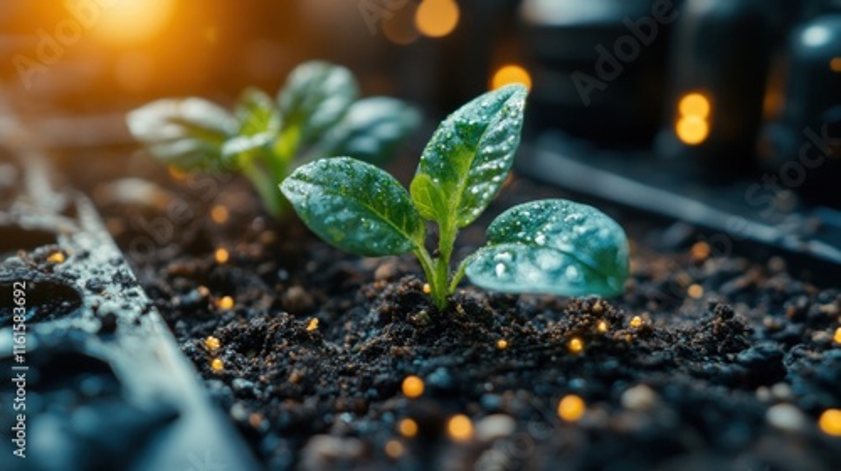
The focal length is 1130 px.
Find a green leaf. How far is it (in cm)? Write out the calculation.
Location: (552, 251)
Edge pixels: (468, 261), (626, 249)
Size in the image = √((626 − 468)² + (261 − 249)²) = 158 px
Real size ≈ 3.2 cm
Distance = focal length × real size / size in the image = 1130 × 3.2 / 158 = 22.9 cm
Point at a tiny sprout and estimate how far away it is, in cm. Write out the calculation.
Location: (456, 206)
Edge pixels: (291, 175), (624, 246)
Size in the image = √((624 − 291)² + (246 − 175)²) = 340 px
Real size ≈ 7.3 cm
Distance = focal length × real size / size in the image = 1130 × 7.3 / 340 = 24.3 cm
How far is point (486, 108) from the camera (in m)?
0.251
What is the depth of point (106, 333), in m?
0.245
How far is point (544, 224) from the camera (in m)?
0.236
